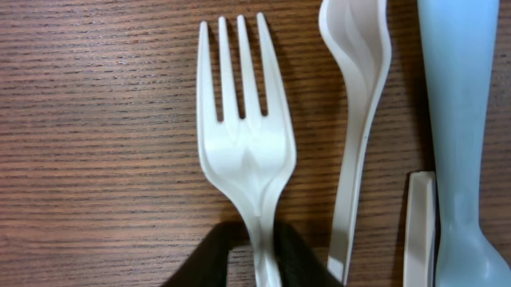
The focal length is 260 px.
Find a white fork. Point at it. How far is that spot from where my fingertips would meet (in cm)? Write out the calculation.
Where the fingertips would meet: at (253, 235), depth ≈ 9.5 cm
White fork: at (247, 147), depth ≈ 8.7 cm
Ahead = object depth − fingertip depth = 8.7 − 9.5 = -0.8 cm
Right of the fingertips ≈ -0.2 cm
Down from the fingertips ≈ -3.2 cm
Straight-line distance = √(ahead² + right² + down²) = √((-0.8)² + (-0.2)² + (-3.2)²) = 3.3 cm
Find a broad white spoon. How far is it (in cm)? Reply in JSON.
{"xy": [354, 30], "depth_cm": 7.7}
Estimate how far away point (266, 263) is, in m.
0.095
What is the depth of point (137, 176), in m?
0.094
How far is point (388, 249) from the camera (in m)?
0.099
